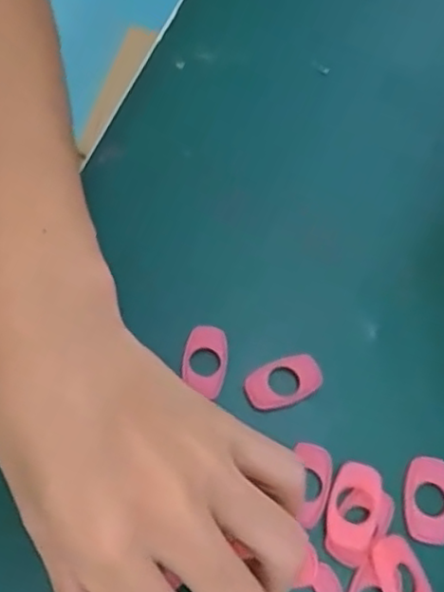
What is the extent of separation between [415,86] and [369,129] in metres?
0.032

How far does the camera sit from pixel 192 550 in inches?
7.50

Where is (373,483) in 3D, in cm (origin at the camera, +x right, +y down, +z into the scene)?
(5.8, 7.4, 27.0)

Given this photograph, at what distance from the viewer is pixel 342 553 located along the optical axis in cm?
26.0

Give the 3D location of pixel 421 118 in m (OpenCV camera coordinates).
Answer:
(0.105, -0.096, 0.369)

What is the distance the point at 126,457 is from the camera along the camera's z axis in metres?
0.192

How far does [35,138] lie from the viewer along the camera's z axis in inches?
10.11

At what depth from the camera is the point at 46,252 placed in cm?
22.1

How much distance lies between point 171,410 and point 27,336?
0.053m

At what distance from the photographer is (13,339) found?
0.689 ft

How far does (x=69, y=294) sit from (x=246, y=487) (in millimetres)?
85

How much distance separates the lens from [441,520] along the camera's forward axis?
0.882ft

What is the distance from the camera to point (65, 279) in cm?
22.2

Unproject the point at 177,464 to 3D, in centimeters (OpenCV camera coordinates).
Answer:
(-1.4, 5.1, 19.9)

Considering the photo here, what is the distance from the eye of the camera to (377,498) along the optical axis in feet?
0.885
